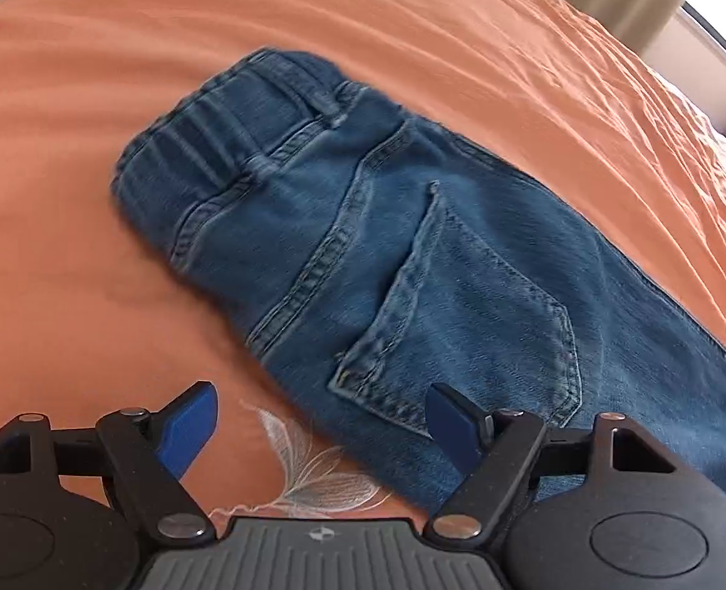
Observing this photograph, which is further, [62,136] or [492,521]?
[62,136]

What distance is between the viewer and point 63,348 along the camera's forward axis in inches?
6.35

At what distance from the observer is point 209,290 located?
19.1 cm

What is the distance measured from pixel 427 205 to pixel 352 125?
6.2 centimetres

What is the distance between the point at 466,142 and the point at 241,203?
0.155 m

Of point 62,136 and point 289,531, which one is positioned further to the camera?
point 62,136

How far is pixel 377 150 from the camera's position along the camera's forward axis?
0.814ft

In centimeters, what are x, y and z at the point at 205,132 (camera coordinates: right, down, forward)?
(-7.5, -7.8, 20.6)

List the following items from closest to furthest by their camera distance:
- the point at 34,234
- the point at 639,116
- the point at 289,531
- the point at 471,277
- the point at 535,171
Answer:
the point at 289,531 < the point at 34,234 < the point at 471,277 < the point at 535,171 < the point at 639,116

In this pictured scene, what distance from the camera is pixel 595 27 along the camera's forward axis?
74.6cm

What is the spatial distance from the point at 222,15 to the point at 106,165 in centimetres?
17.6

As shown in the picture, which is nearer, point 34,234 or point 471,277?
point 34,234

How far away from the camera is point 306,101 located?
23.6 centimetres

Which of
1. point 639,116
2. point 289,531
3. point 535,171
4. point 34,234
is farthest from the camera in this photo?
point 639,116

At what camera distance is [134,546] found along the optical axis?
2.05 inches

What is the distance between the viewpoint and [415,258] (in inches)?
8.75

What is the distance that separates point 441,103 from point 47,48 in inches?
11.69

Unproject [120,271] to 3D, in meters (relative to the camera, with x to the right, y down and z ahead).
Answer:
(-0.106, -0.010, 0.186)

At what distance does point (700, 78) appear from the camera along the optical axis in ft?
4.282

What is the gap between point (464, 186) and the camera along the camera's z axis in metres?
0.262

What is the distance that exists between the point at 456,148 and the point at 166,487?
0.257 m

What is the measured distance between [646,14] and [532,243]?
1.535 m

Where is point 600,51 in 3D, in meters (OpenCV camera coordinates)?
(0.412, -0.401, 0.637)
